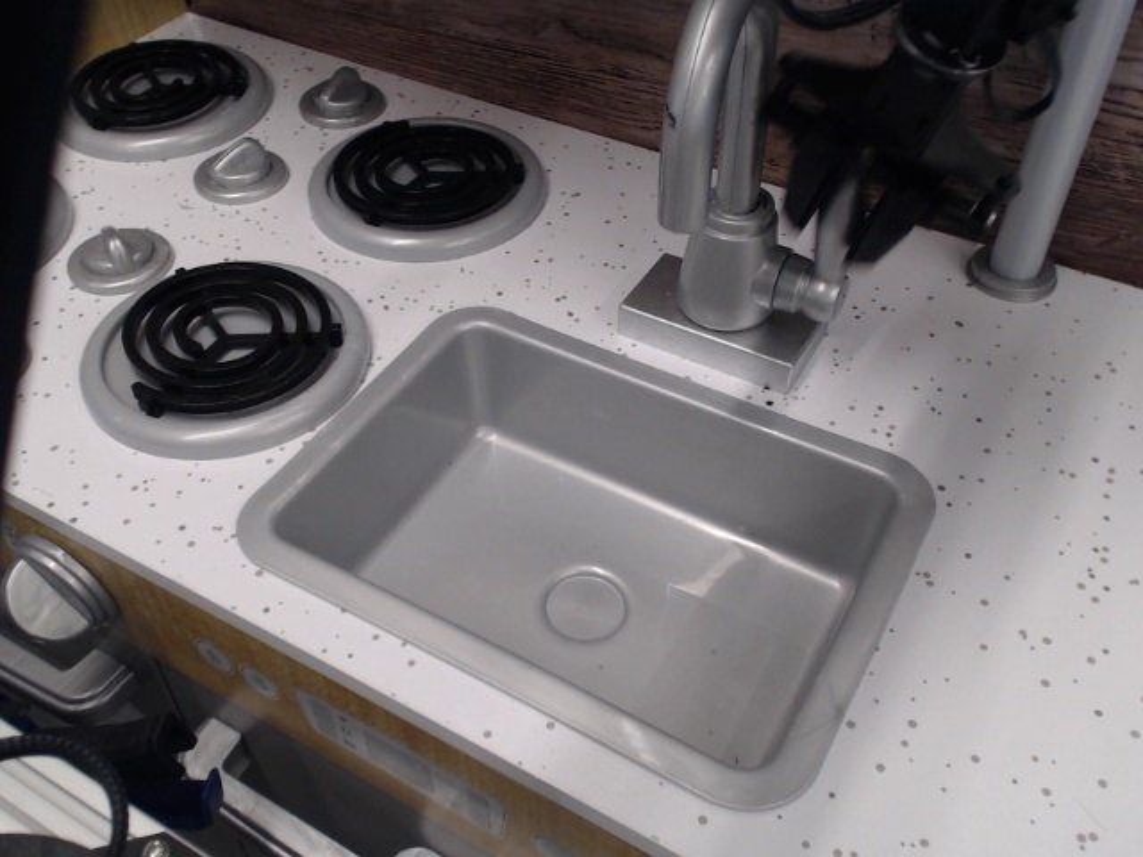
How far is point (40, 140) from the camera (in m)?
0.13
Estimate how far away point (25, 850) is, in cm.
25.7
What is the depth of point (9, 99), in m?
0.12
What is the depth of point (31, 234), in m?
0.13
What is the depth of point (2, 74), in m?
0.12
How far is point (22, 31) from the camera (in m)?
0.12
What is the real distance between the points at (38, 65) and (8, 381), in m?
0.04
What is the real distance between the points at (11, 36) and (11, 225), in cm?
2.3
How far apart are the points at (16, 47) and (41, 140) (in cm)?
1.1
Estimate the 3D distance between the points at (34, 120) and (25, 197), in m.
0.01
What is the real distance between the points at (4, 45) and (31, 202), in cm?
1.9
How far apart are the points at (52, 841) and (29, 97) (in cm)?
20.0
